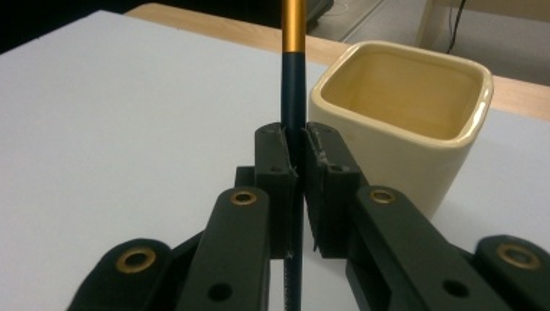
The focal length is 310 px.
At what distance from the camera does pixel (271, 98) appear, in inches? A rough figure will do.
14 inches

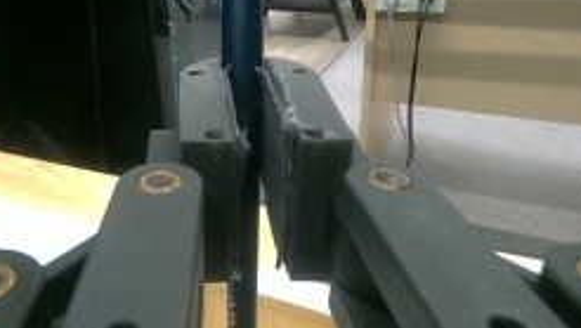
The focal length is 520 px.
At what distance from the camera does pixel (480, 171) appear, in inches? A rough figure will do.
75 inches

